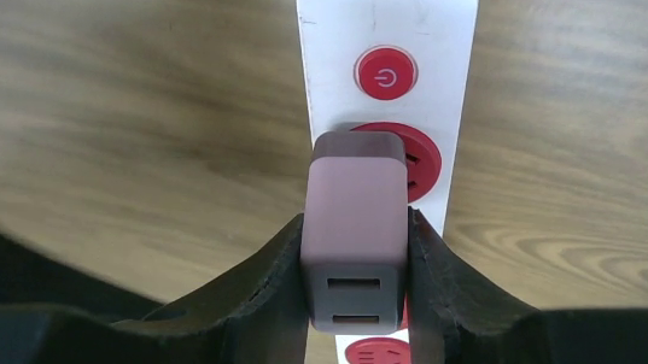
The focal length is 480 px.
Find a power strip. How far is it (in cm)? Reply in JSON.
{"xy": [386, 15], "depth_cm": 11.7}
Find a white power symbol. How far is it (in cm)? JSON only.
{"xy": [389, 77], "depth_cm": 13.0}
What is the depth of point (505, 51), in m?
0.170
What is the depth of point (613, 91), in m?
0.172
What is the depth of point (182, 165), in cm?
23.9
